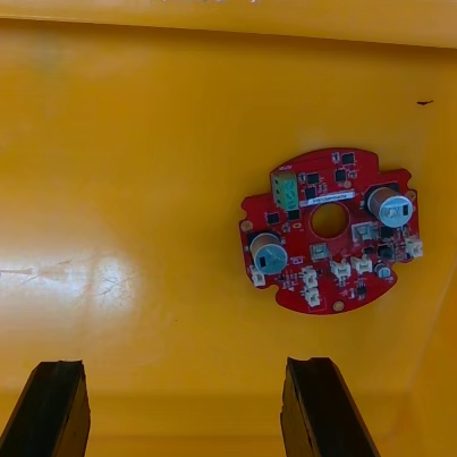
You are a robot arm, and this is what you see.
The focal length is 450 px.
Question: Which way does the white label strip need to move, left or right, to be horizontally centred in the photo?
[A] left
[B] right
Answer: A

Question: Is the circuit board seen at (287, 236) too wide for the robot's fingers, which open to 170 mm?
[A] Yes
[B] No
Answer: B

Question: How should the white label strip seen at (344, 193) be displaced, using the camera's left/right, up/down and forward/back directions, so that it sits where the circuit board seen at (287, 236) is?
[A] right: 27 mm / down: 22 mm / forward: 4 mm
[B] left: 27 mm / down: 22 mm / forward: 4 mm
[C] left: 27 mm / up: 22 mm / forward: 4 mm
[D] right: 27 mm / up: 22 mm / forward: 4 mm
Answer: B

